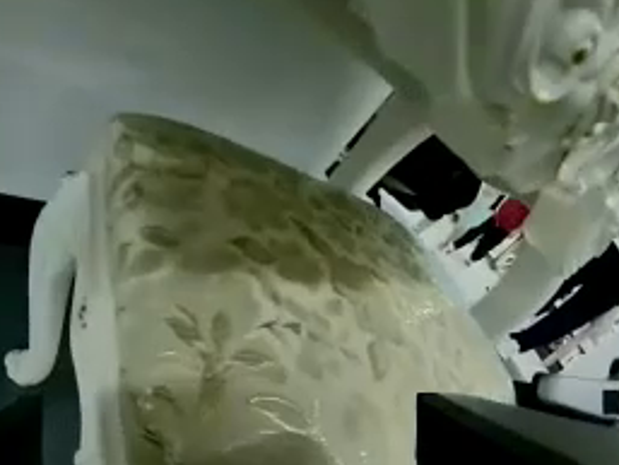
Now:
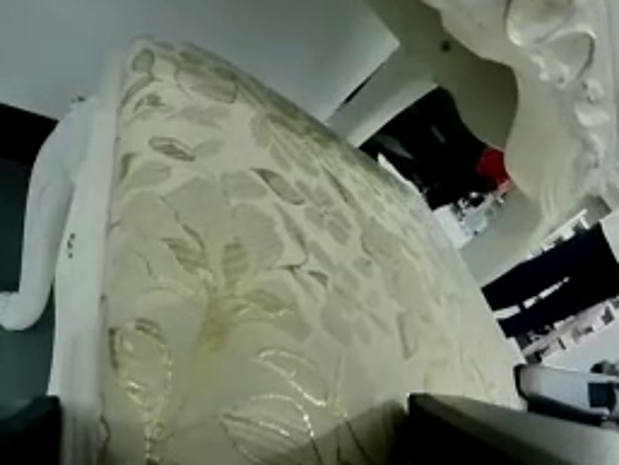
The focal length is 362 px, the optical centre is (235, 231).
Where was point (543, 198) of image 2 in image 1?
[566, 264]
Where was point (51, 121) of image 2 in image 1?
[42, 202]
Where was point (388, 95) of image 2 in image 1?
[389, 144]
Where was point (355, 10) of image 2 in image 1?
[349, 65]
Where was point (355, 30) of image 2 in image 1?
[350, 80]
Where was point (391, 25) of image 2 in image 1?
[387, 79]
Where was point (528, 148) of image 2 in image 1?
[556, 234]
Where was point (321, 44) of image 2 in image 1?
[315, 99]
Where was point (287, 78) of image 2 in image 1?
[284, 136]
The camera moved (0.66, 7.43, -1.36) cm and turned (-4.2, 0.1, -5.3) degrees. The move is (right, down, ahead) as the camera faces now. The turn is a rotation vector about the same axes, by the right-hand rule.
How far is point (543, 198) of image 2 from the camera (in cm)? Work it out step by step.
Match in image 1: (566, 264)
Lens distortion: too large to triangulate
Estimated depth ≈ 27.0 cm
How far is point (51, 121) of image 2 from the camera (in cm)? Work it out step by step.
Match in image 1: (42, 202)
Lens distortion: too large to triangulate
Estimated depth ≈ 58.5 cm
